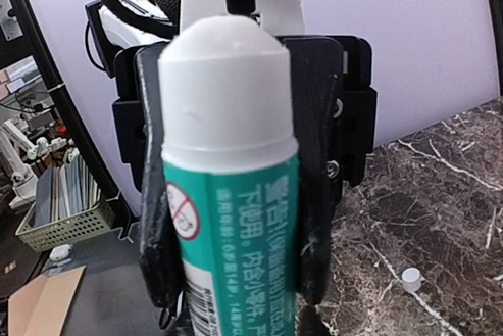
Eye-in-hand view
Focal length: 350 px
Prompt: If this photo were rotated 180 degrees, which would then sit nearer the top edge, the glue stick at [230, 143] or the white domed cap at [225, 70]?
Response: The glue stick

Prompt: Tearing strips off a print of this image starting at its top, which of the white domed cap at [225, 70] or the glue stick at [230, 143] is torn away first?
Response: The white domed cap

